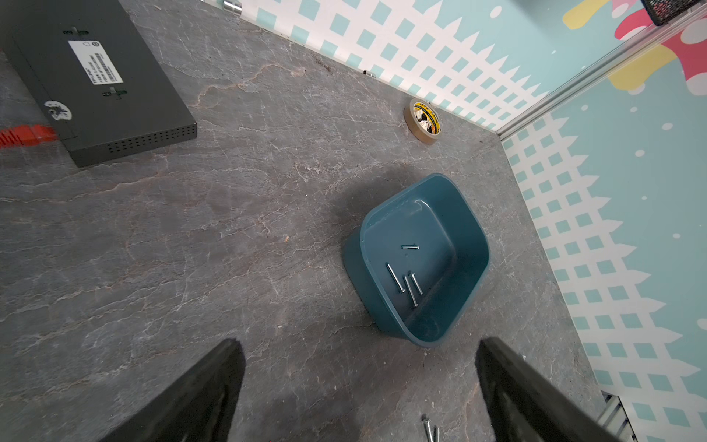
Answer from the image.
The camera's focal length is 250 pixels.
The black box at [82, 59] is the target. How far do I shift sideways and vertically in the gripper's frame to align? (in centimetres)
24.5 centimetres to the left, 10.5 centimetres up.
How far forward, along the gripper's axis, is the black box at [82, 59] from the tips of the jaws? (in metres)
~0.192 metres.
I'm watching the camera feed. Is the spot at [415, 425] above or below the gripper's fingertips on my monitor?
Below.
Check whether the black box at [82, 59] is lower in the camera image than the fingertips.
No.
